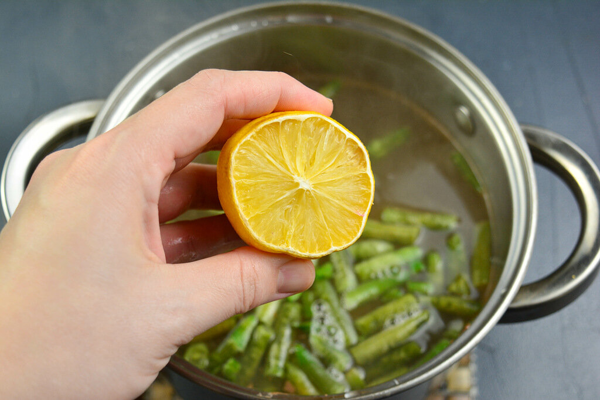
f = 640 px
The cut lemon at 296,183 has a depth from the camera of 22.0 centimetres.
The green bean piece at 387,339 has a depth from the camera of 30.4 centimetres.
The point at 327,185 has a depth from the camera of 22.5 centimetres.
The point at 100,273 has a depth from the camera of 18.9 centimetres.
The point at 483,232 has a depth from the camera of 33.6 centimetres.
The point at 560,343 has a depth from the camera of 33.8 centimetres.
